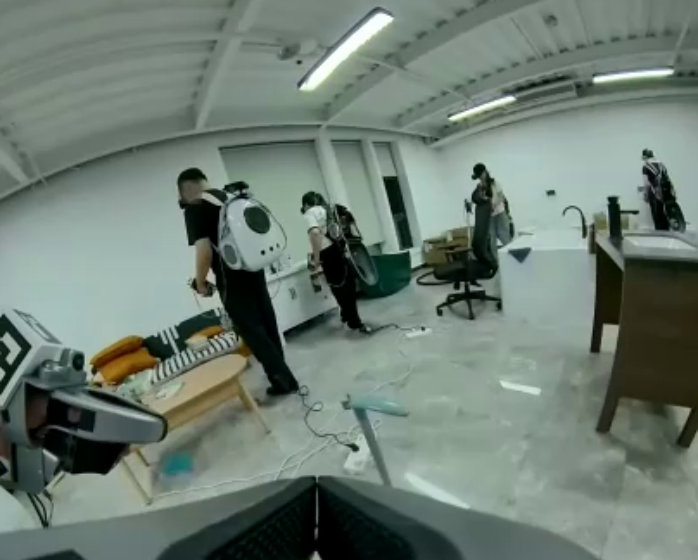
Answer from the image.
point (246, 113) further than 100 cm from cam Yes.
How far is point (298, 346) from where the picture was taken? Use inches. About 106 in.
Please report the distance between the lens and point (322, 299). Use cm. About 330 cm.
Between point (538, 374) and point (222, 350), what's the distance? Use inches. About 98 in.
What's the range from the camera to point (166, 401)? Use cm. About 108 cm.
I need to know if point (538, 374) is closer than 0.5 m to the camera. No.
